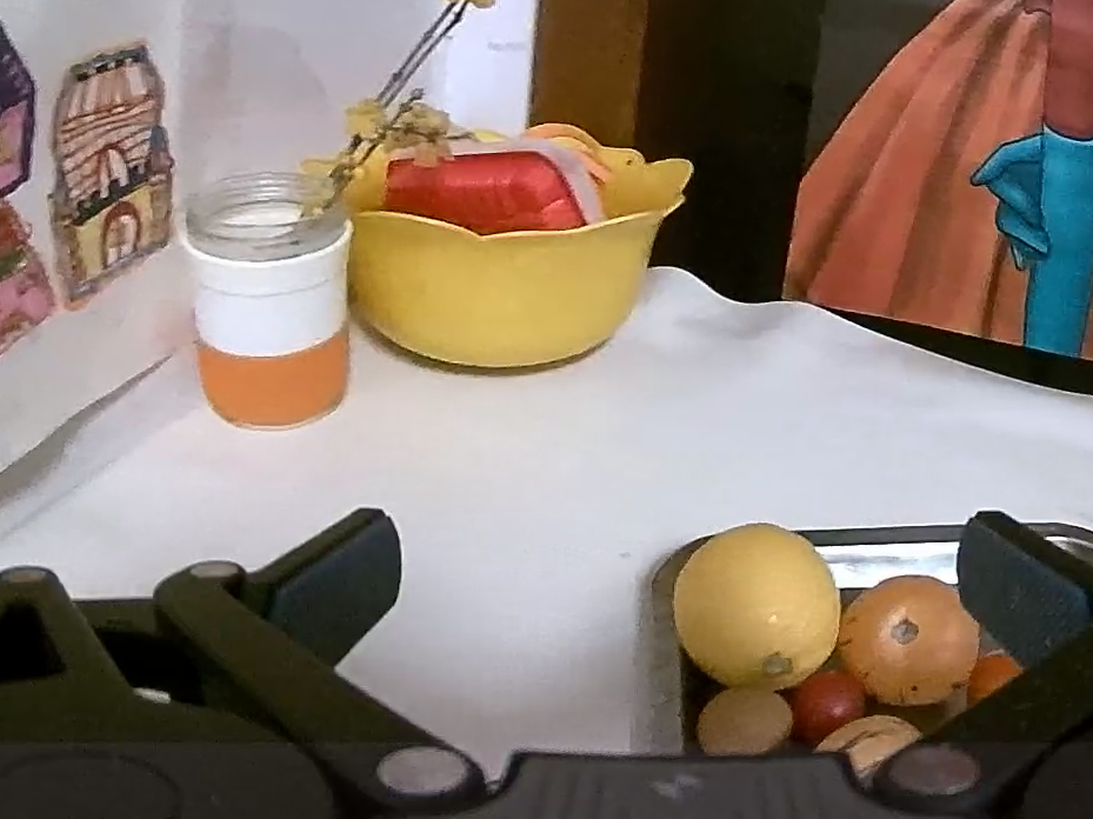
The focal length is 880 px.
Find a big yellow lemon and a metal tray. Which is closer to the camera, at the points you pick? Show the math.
Big yellow lemon: pixel (752, 603), depth: about 26.7 cm
Metal tray: pixel (862, 556), depth: about 33.9 cm
Compare the depths: 26.7 < 33.9
Closer: big yellow lemon
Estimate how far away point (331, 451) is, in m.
0.38
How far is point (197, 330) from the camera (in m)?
0.37
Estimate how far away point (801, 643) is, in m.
0.26
